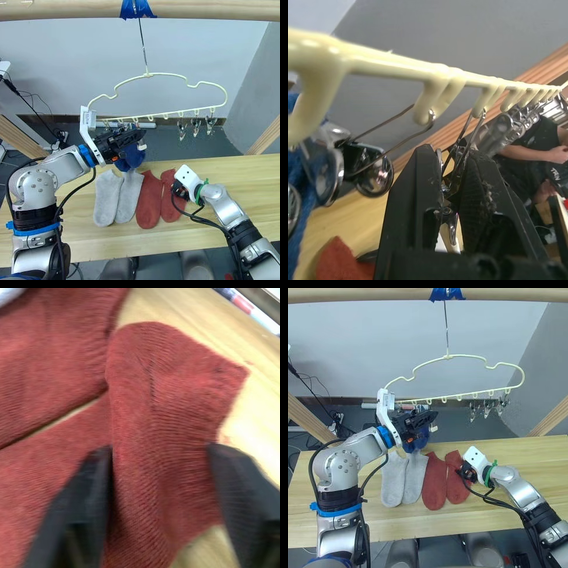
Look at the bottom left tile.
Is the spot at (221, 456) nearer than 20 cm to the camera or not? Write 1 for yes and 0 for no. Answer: 1
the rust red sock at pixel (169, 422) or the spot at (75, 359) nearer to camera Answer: The rust red sock at pixel (169, 422) is closer to the camera.
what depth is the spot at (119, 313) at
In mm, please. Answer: 148 mm from the camera.
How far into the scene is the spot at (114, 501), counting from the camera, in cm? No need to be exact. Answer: I'd say 8 cm.
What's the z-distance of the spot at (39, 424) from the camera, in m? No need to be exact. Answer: That's 0.11 m.
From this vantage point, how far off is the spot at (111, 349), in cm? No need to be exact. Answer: That's 11 cm.
